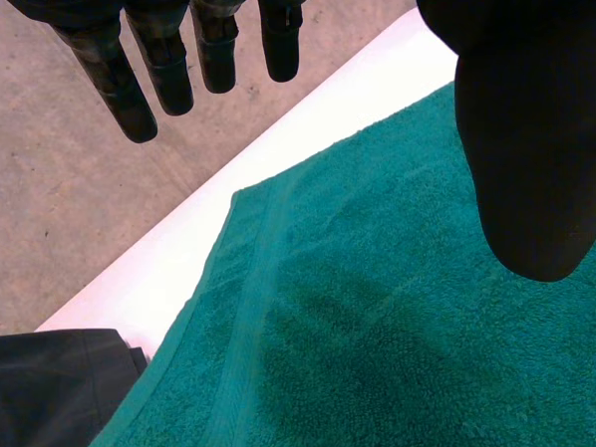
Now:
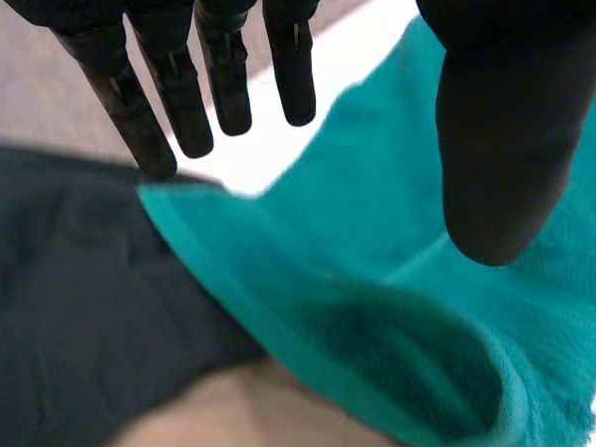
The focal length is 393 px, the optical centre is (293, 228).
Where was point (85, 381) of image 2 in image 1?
out of view
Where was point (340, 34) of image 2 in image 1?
[248, 156]
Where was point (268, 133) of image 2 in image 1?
[178, 267]
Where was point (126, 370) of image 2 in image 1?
out of view
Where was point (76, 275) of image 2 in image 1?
out of view
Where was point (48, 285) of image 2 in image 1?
out of view
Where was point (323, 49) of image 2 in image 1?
[234, 172]
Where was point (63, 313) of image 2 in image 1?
out of view
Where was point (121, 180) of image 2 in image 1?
out of view
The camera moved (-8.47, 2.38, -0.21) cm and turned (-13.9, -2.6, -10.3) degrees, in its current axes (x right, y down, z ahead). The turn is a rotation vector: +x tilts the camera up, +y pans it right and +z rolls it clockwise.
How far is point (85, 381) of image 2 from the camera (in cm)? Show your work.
In image 1: out of view, so can't triangulate
Estimated depth ≈ 18.7 cm
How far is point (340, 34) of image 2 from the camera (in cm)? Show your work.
In image 1: (248, 156)
Lens distortion: small
With the camera's turn undone = (248, 156) rotated by (13.9, 2.6, 10.3) degrees = (287, 46)
Shift in x = 287 - 340 = -53 px
Pixels from centre = 287 - 293 = -6 px
Depth = (focal length * move right - pixels from centre * move ahead) / shift = (393 * (-8.47) - (-6) * (-0.21)) / (-53) = (-3328.71 - 1.26) / (-53) = -3329.97 / (-53) = 62.8 cm
